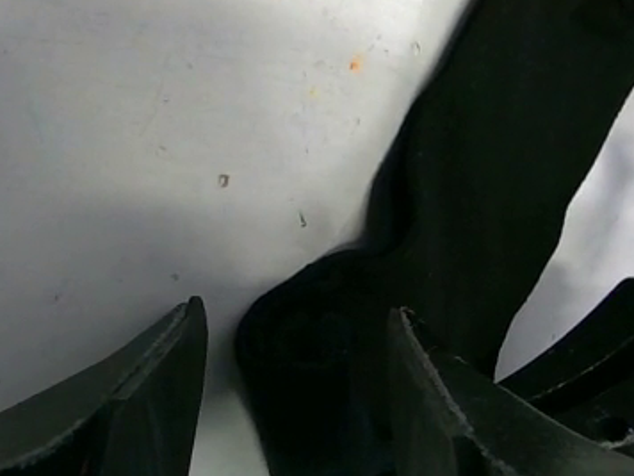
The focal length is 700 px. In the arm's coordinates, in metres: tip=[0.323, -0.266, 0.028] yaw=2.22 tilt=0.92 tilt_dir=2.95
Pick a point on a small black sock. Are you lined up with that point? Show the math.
Small black sock: pixel (499, 139)
Spot straight below the gripper: (242, 296)
Error right in the image: about 0.091 m
Error up in the image: about 0.027 m
Image right, in the arm's axes = (cos(yaw), sin(yaw)) = (cos(2.22), sin(2.22)) = (-0.605, 0.797)
Image up, in the arm's axes = (-sin(yaw), cos(yaw)) = (-0.797, -0.605)
Move = error right * image right + error up * image up = 0.091 * (-0.605, 0.797) + 0.027 * (-0.797, -0.605) = (-0.077, 0.056) m
New position = tip + move = (0.323, -0.266) + (-0.077, 0.056) = (0.246, -0.210) m
Distance to move = sqrt((-0.077)^2 + 0.056^2) = 0.095 m
Lined up (within 0.02 m)? 0.095 >= 0.02, so no
